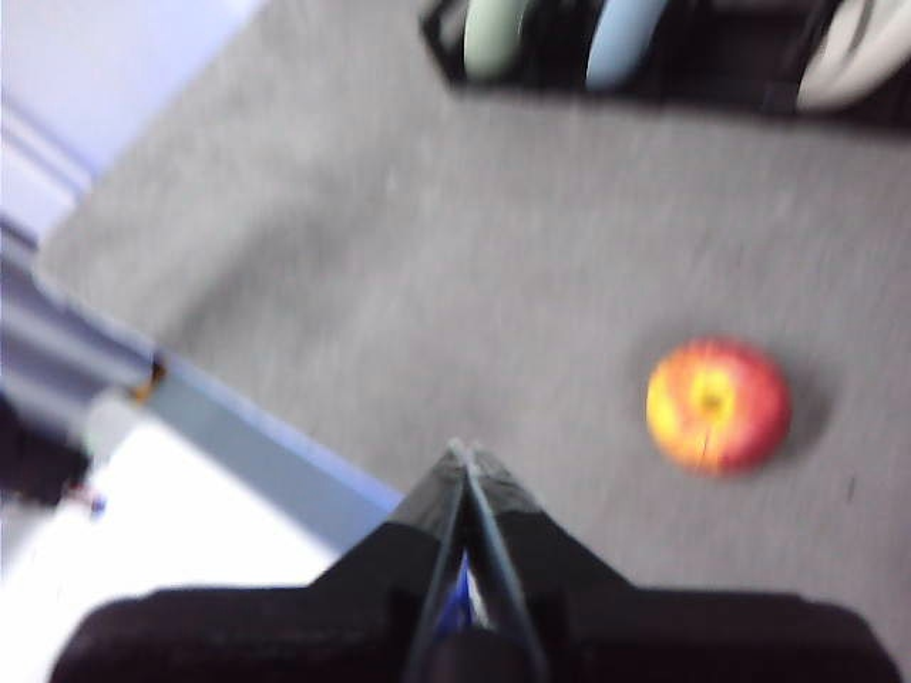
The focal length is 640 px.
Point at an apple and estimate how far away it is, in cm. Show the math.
Location: (715, 404)
Opposite edges: (718, 339), (718, 471)
Size in pixels = 471 - 339 = 132 px
True size ~ 6.8 cm
Distance = focal length * true size / size in pixels = 640 * 6.8 / 132 = 33.0 cm
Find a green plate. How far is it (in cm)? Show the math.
Location: (494, 37)
Opposite edges: (463, 40), (520, 40)
Size in pixels = 520 - 463 = 57 px
True size ~ 4.7 cm
Distance = focal length * true size / size in pixels = 640 * 4.7 / 57 = 52.8 cm
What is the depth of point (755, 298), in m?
0.407
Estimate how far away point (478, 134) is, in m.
0.587
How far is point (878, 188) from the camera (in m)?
0.411
